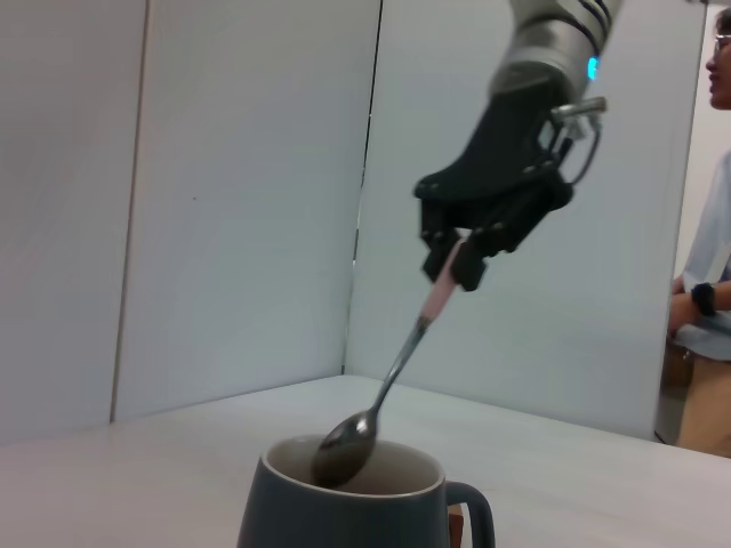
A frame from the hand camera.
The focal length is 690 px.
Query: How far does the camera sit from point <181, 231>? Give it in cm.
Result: 64.8
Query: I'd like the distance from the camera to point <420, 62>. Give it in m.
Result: 0.910
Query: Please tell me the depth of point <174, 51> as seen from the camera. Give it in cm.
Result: 61.3
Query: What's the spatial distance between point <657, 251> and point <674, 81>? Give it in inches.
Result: 7.4
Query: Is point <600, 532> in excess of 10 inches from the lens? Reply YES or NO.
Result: YES
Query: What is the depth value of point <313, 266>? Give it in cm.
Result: 85.9
